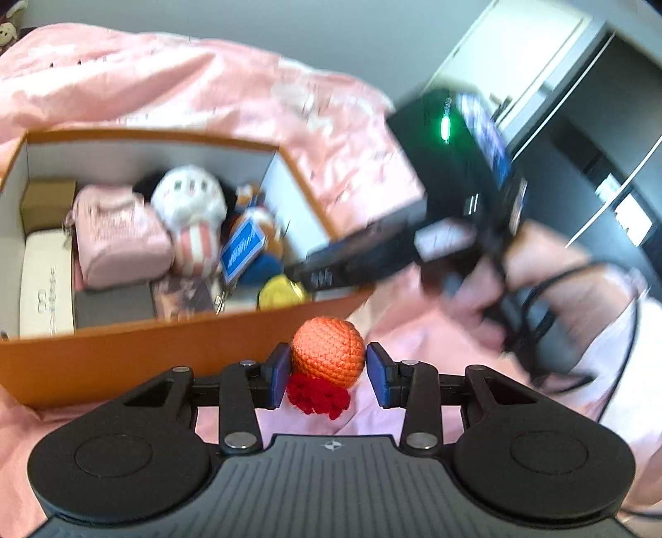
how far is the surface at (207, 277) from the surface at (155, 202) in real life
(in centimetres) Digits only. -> 9.3
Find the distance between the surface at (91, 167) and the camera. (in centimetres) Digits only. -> 22.7
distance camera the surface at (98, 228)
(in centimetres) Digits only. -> 20.3
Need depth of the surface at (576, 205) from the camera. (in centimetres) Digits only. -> 147.3
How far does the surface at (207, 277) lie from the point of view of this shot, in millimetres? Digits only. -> 289
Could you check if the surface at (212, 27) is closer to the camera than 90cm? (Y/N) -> N
